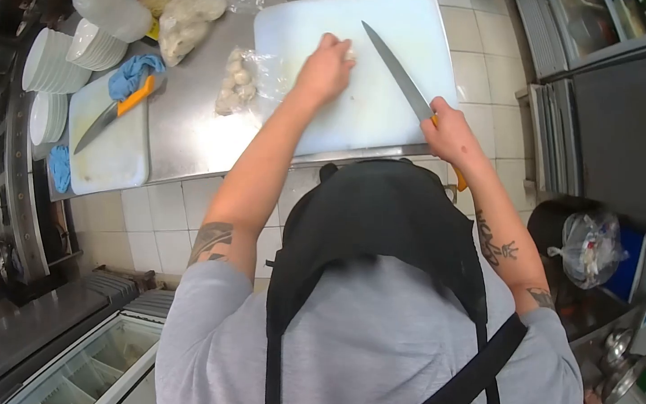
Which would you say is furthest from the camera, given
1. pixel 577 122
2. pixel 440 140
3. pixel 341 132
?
pixel 577 122

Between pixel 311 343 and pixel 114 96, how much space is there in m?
0.713

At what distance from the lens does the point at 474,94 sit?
1205mm

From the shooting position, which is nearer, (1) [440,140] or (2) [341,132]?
(1) [440,140]

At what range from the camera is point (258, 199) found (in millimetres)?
364

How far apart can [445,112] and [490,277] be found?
0.275 metres

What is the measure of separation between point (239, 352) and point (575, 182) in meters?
1.299

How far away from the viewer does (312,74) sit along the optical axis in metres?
0.398

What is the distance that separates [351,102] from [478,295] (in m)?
0.406

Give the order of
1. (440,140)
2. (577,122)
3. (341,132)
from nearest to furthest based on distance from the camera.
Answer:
(440,140) < (341,132) < (577,122)

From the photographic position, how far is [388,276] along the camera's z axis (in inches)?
9.12

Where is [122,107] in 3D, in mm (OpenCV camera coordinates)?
(-501, -237, 527)

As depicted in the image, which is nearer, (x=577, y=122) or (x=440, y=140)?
(x=440, y=140)

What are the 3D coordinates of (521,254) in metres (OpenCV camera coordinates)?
(0.287, 0.075, 0.320)

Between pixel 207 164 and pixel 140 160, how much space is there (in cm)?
18.4

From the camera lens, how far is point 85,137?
55.9 cm

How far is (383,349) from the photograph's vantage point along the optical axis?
0.170 m

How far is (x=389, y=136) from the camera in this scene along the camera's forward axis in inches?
19.68

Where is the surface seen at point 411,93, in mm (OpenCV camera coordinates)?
(160, -198, 459)

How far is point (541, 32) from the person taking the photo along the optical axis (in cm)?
79.3

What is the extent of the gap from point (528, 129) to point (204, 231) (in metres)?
1.456

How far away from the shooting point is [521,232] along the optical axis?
33.2 cm
